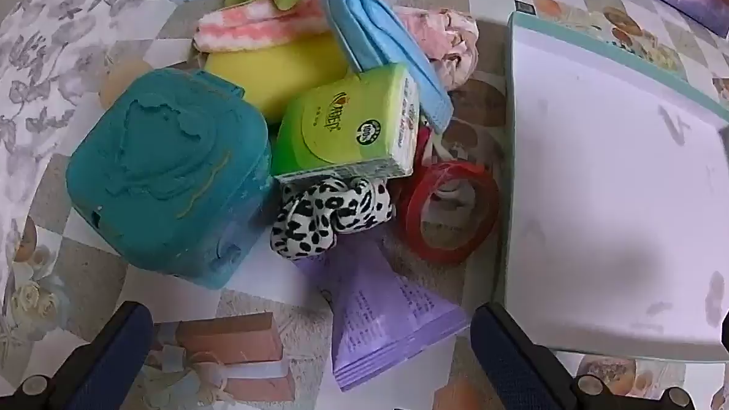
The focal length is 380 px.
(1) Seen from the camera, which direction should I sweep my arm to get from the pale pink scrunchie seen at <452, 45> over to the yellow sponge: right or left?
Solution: Left.
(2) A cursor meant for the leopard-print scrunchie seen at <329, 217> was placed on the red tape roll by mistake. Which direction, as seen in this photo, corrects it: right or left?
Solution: Left.
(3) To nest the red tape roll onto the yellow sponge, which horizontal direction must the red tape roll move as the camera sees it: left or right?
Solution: Left.
